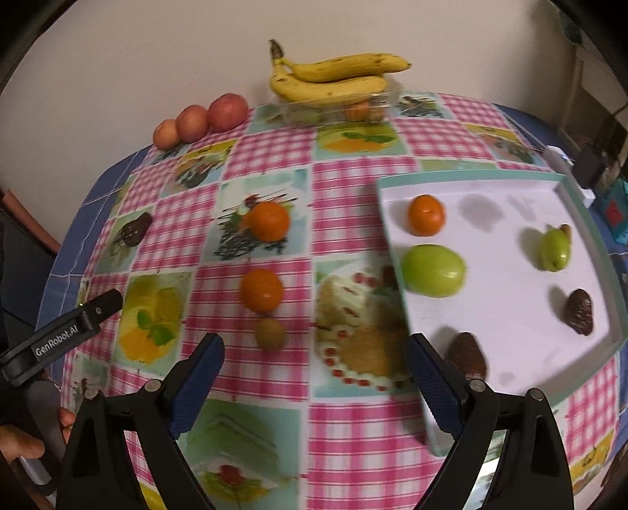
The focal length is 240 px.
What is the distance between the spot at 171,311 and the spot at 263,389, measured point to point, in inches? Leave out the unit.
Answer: 5.2
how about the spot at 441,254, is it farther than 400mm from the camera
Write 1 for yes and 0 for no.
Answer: 0
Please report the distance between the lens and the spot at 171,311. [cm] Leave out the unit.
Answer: 22.1
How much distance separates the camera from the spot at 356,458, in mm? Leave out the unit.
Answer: 135
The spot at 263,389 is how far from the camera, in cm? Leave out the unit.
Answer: 17.2
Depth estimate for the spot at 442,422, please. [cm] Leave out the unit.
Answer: 6.6
